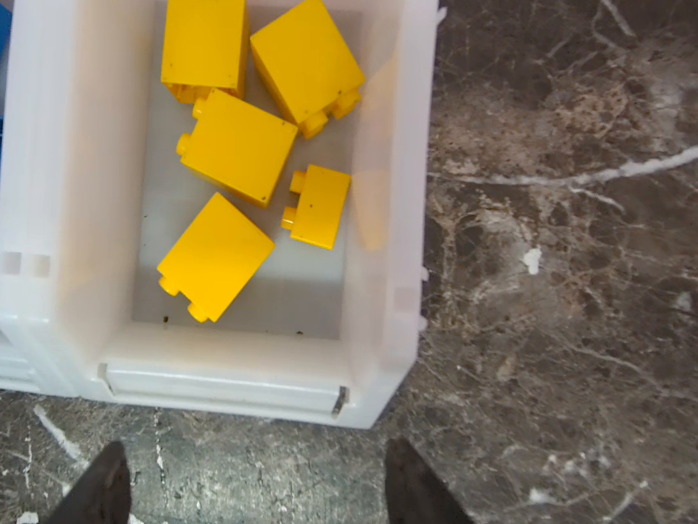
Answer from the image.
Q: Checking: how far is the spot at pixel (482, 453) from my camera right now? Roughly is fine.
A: It's 23 cm away.
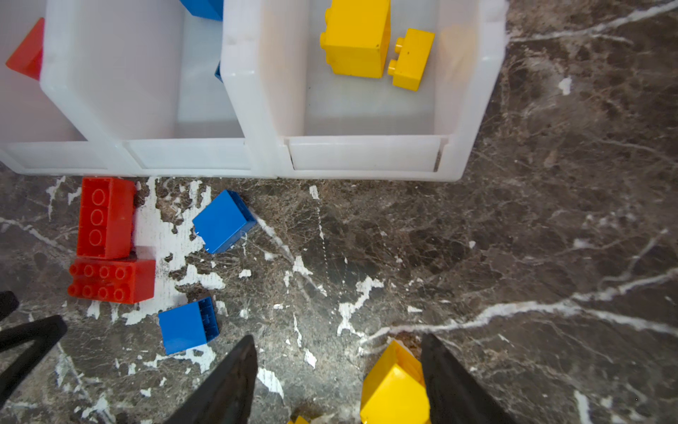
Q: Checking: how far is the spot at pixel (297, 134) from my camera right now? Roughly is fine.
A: It's 18 cm away.
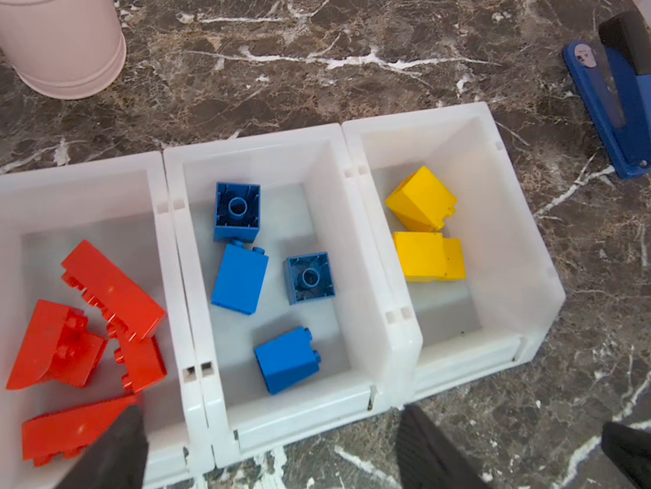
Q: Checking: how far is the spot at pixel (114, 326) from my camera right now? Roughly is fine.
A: It's 22 cm away.
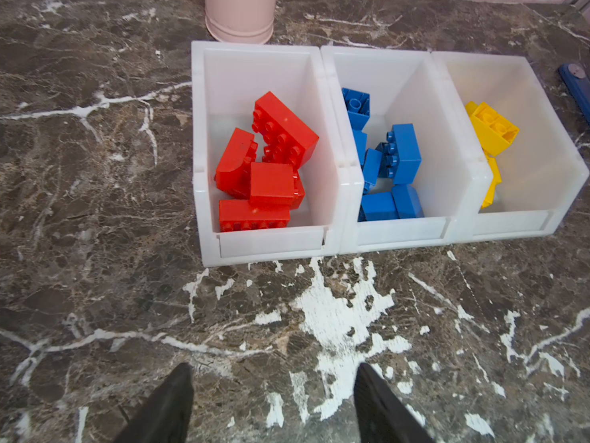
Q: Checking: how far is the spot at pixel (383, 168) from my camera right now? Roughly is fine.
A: It's 31 cm away.
